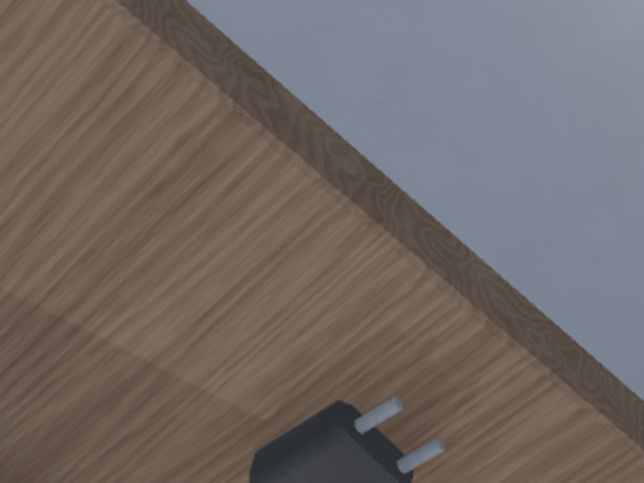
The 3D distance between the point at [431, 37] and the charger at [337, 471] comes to 836 millimetres.
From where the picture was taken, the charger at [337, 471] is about 316 millimetres away.
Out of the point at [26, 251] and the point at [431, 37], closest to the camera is the point at [26, 251].
